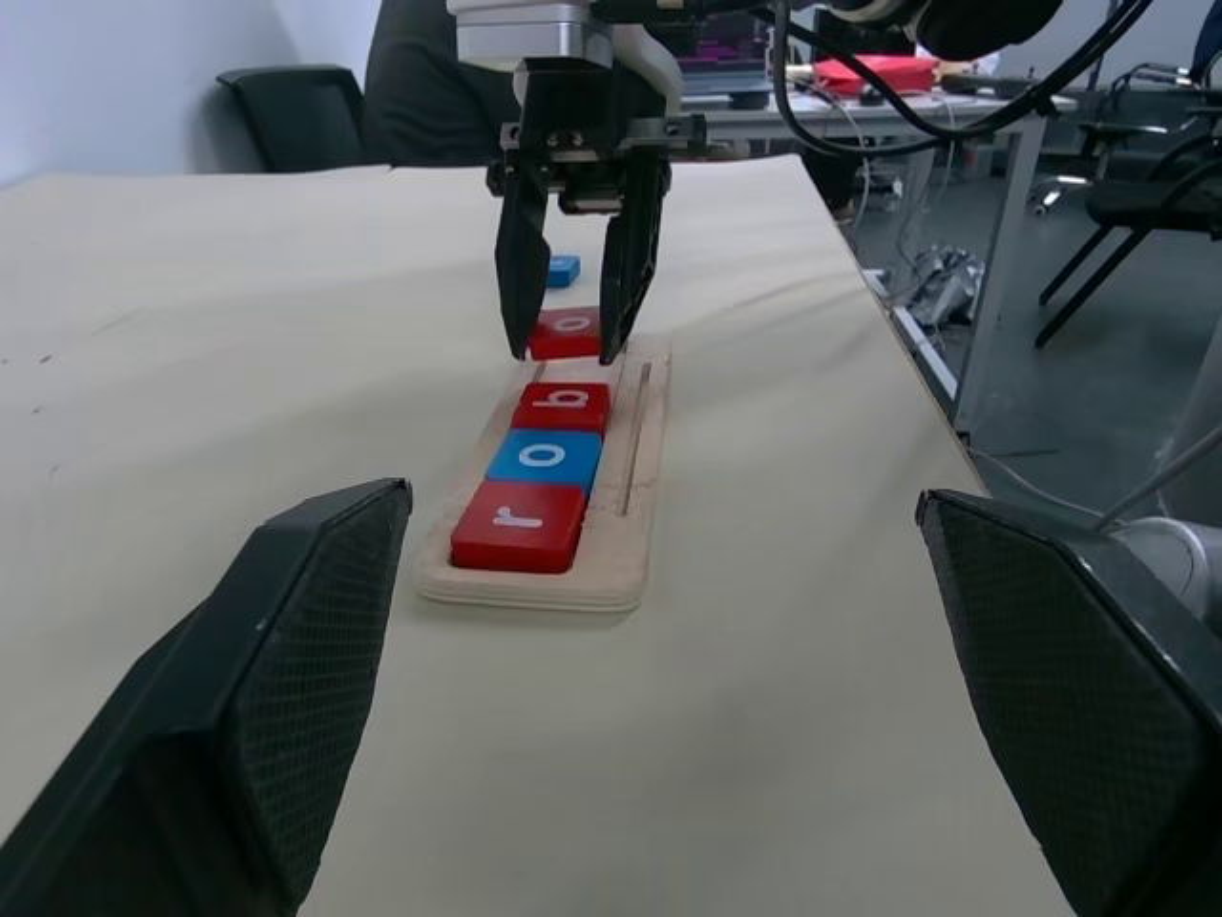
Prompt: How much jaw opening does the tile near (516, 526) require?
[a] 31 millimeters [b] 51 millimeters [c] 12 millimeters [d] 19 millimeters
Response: [a] 31 millimeters

